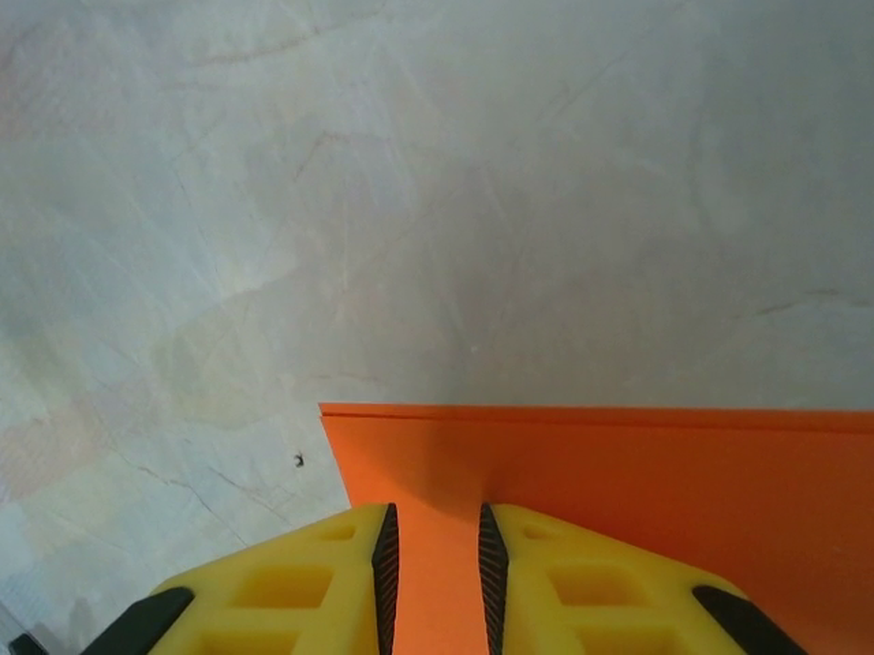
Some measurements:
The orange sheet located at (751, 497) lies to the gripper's right.
